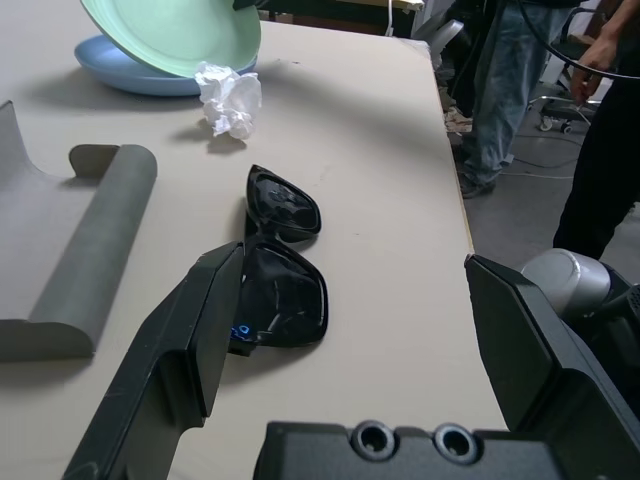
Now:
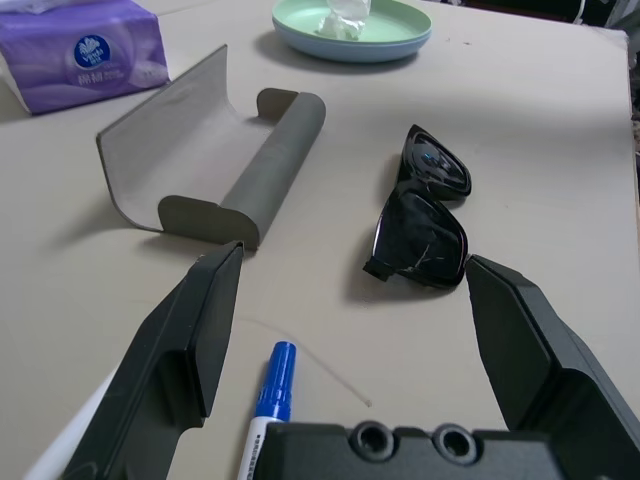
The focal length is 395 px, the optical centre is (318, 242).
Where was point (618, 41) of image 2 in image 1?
[422, 51]
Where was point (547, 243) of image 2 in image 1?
[398, 265]
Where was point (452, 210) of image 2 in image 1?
[305, 252]
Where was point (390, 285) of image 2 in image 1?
[255, 356]
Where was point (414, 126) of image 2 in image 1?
[254, 166]
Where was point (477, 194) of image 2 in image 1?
[328, 226]
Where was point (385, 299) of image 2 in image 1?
[254, 373]
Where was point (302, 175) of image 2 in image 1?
[139, 243]
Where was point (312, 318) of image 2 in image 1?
hidden
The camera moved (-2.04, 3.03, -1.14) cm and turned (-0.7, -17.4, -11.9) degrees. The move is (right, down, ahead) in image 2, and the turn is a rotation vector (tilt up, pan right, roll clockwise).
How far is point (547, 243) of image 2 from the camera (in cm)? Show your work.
Match in image 1: (398, 265)
Lens distortion: small
With the camera's turn undone = (398, 265) rotated by (0.7, 17.4, 11.9) degrees = (527, 294)
Disparity in y = 294 - 243 = 51 px
Pixels from centre = 294 - 242 = 52 px
Depth = (focal length × move down - pixels from centre × move ahead) / disparity = (395 × 3.03 - 52 × (-1.14)) / 51 = (1196.85 - (-59.28)) / 51 = 1256.13 / 51 = 24.6 cm
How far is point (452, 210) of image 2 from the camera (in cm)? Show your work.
Match in image 1: (305, 252)
Lens distortion: small
With the camera's turn undone = (305, 252) rotated by (0.7, 17.4, 11.9) degrees = (425, 257)
Disparity in y = 257 - 210 = 47 px
Pixels from centre = 257 - 242 = 15 px
Depth = (focal length × move down - pixels from centre × move ahead) / disparity = (395 × 3.03 - 15 × (-1.14)) / 47 = (1196.85 - (-17.1)) / 47 = 1213.95 / 47 = 25.8 cm
